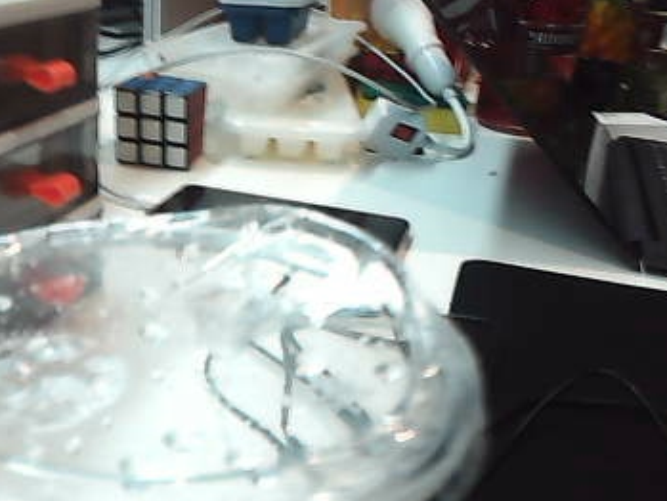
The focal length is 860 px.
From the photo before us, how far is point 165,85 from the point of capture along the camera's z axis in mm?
661

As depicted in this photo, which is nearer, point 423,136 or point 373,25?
point 423,136

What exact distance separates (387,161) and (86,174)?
1.163 feet

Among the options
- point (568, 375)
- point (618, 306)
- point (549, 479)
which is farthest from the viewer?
point (618, 306)

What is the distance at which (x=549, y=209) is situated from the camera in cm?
65.8

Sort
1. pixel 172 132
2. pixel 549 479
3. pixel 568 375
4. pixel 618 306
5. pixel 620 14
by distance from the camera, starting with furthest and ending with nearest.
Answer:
pixel 620 14
pixel 172 132
pixel 618 306
pixel 568 375
pixel 549 479

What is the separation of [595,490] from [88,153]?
0.891 feet

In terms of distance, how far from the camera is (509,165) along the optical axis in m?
0.76

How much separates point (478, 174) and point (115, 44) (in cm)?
55.3

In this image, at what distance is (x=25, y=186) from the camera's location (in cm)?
37.5

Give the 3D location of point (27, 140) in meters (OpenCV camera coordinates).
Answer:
(-0.129, -0.046, 0.366)

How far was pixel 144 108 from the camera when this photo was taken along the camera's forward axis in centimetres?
64.7

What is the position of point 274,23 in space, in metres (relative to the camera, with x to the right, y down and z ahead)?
(-0.049, -0.185, 0.728)

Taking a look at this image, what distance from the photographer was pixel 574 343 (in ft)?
1.47

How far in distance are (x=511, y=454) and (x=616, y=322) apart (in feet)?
0.51

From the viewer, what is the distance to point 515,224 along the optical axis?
62.0cm

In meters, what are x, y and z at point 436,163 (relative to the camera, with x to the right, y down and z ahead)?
(0.086, -0.073, 0.744)

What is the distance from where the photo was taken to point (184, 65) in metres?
0.70

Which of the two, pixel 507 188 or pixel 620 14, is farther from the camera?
pixel 620 14

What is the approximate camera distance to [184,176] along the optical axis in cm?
65.2

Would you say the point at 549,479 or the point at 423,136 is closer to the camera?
the point at 549,479

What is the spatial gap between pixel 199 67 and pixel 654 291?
15.00 inches

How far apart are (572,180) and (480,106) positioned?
356mm
